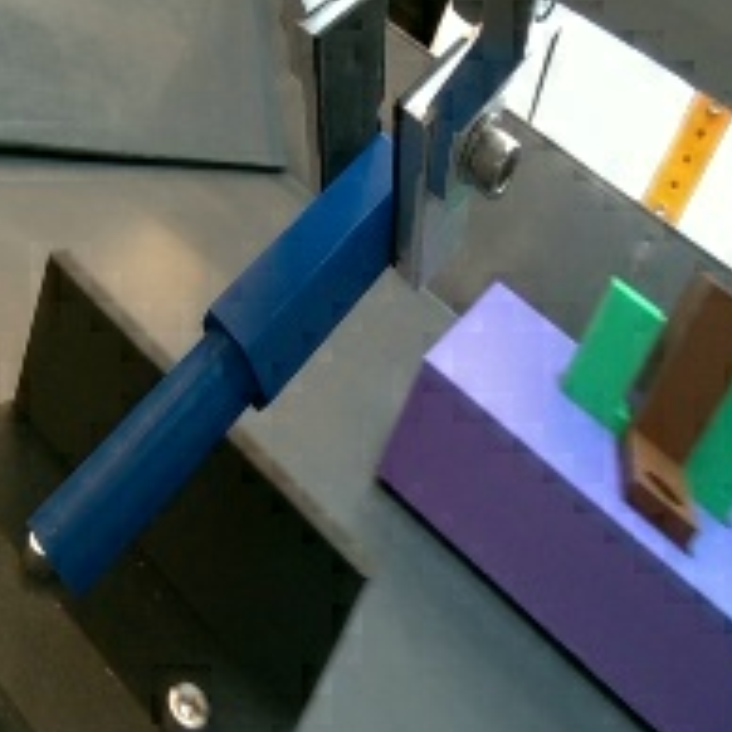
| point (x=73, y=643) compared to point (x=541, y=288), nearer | point (x=73, y=643) |
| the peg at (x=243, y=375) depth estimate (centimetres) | 12.7 |
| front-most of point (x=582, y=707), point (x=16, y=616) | point (x=16, y=616) |
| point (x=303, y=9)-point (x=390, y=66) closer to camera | point (x=303, y=9) |
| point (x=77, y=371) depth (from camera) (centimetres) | 17.6 |
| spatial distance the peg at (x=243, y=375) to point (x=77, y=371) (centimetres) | 7.8 |
